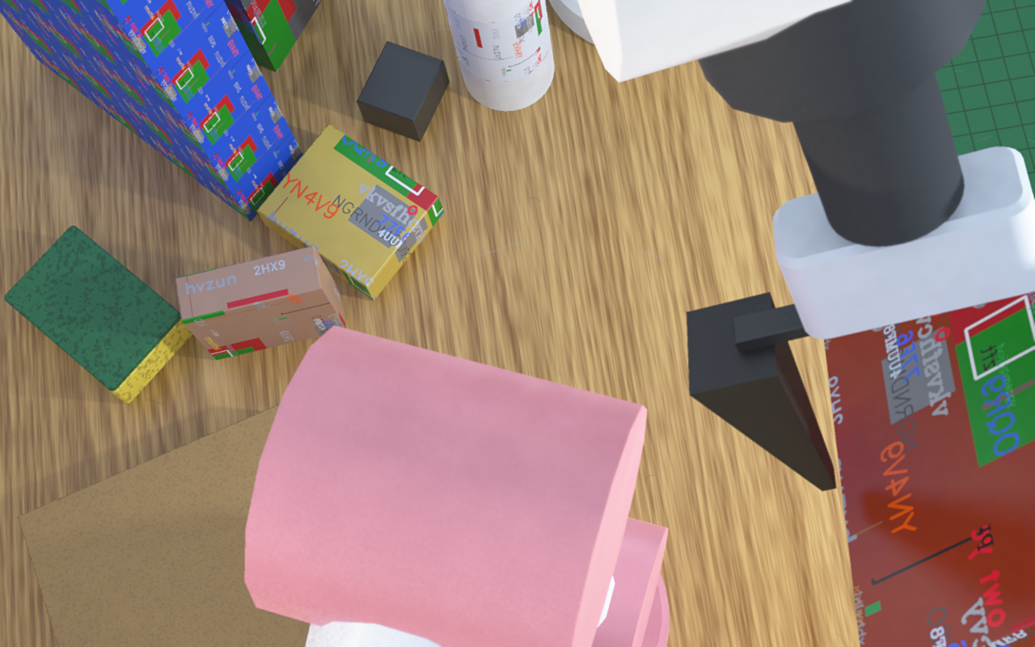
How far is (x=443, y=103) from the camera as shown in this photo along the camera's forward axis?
1026 millimetres

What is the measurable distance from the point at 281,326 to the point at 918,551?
0.48 meters

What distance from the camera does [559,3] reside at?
3.327ft

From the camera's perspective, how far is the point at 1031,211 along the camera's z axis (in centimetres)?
49.4

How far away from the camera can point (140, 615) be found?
903mm

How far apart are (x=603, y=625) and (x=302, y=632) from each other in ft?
0.72

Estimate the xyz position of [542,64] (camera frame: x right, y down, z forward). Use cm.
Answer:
(1.5, -16.3, 98.7)

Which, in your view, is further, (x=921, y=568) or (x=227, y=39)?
(x=227, y=39)

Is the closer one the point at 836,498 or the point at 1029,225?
the point at 1029,225

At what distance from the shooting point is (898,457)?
61.2 cm

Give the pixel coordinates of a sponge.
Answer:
(99, 314)

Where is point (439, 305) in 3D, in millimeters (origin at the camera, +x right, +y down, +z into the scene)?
(-49, -11, 980)

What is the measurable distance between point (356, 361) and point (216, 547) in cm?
46.9

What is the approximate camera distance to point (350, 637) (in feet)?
1.56

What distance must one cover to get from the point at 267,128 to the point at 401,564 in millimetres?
548

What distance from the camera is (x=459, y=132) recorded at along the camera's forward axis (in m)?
1.02

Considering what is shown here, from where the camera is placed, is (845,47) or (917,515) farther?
(917,515)

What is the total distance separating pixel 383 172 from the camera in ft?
3.23
